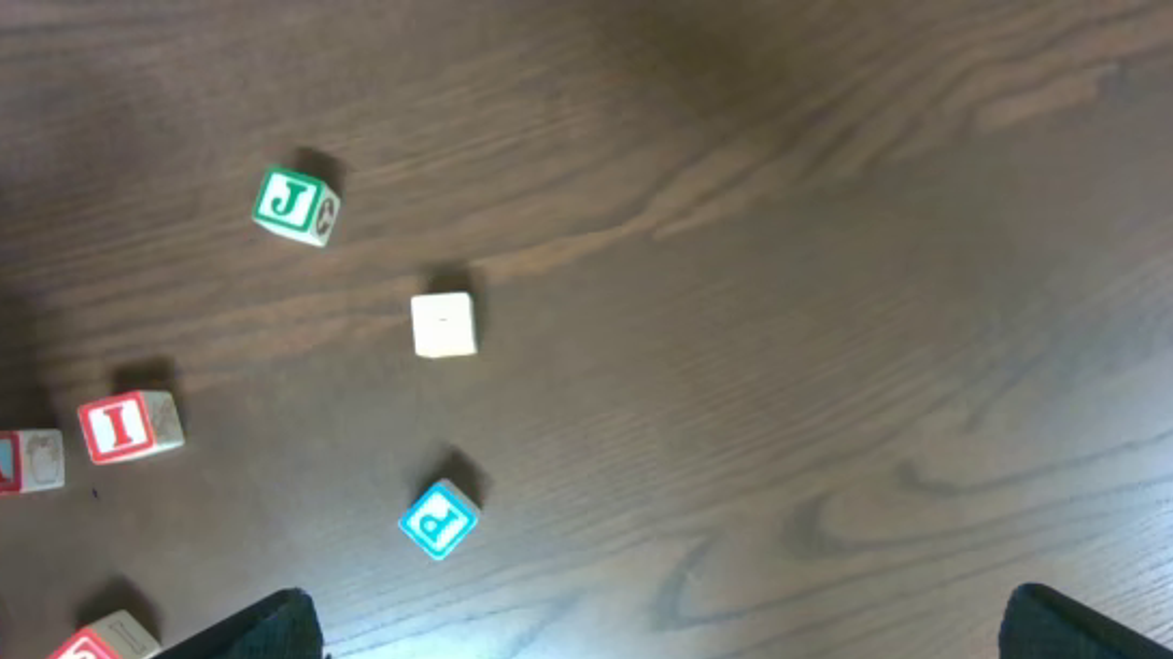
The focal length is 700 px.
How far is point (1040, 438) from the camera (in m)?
0.455
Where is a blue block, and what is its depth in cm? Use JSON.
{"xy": [437, 520], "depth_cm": 36.6}
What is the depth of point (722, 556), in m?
0.419
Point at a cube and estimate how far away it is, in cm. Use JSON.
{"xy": [300, 203], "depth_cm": 36.2}
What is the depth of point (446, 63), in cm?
40.7
